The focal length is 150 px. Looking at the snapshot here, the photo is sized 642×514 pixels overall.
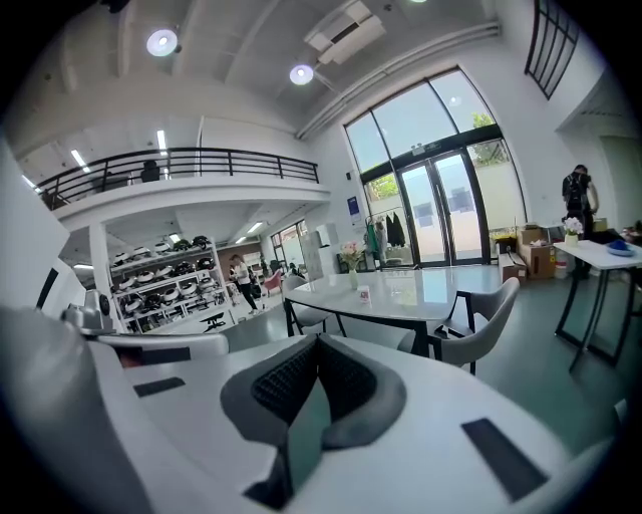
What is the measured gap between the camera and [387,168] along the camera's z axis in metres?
3.198

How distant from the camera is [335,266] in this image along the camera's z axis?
4.230 meters

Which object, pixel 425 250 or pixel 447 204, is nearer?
pixel 447 204

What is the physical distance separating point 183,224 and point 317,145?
4563 millimetres

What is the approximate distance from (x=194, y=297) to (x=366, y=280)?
8.988 ft

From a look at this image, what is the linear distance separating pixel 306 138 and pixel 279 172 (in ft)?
6.687

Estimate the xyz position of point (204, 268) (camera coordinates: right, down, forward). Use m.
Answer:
(-2.055, 0.121, 2.291)

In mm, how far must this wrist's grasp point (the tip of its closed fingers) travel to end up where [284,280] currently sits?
1528

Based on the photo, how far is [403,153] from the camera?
9.303 feet

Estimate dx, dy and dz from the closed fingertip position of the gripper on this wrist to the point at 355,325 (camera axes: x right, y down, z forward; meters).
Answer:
(0.446, 0.751, 1.687)

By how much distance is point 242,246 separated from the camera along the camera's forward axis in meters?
5.838

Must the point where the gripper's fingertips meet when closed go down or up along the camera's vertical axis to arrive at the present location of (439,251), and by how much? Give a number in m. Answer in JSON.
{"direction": "up", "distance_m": 0.282}

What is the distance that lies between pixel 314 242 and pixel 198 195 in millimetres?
3257

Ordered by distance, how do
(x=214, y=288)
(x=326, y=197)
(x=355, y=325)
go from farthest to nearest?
(x=326, y=197) → (x=214, y=288) → (x=355, y=325)

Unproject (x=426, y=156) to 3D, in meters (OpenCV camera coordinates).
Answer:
(2.306, -2.294, 2.496)

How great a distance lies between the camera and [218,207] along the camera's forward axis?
10.362 ft

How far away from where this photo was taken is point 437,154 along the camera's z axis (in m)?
2.323

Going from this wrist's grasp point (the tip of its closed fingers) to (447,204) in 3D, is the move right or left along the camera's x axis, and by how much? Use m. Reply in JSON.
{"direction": "right", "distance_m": 2.691}

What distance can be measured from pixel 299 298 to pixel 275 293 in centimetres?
449.5

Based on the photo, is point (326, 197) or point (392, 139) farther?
point (326, 197)

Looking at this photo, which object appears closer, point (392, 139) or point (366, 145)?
point (392, 139)

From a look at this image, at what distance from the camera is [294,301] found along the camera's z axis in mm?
1030

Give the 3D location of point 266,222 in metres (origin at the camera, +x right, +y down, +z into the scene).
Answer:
(-1.812, -1.312, 4.812)

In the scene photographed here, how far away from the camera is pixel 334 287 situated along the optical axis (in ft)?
3.675

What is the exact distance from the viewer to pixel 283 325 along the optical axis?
2350 mm

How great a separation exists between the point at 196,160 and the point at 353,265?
3635 millimetres

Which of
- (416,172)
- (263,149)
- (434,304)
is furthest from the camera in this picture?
(263,149)
